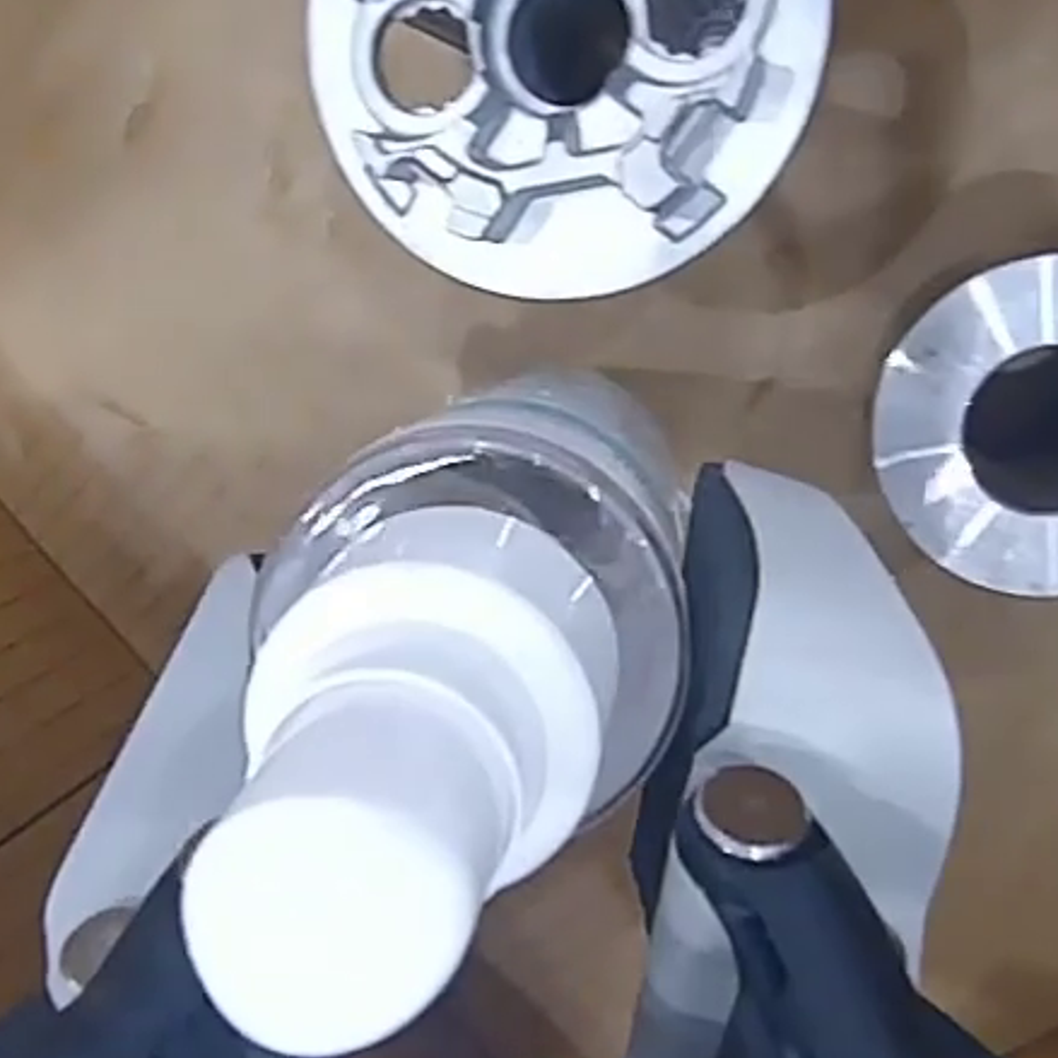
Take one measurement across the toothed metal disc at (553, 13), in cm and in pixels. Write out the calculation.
Physical size ≈ 6.0 cm
Endpoints: (307, 13), (832, 13)
Size in pixels = 832 − 307 = 525 px
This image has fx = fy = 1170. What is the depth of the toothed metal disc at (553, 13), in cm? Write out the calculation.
Depth = focal length × physical size ÷ size in pixels = 1170 × 6.0 ÷ 525 = 13.4 cm
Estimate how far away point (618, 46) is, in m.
0.131
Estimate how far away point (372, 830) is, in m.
0.070
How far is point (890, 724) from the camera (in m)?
0.101
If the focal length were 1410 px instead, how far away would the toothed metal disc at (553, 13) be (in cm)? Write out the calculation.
Depth = focal length × physical size ÷ size in pixels = 1410 × 6.0 ÷ 525 = 16.1 cm
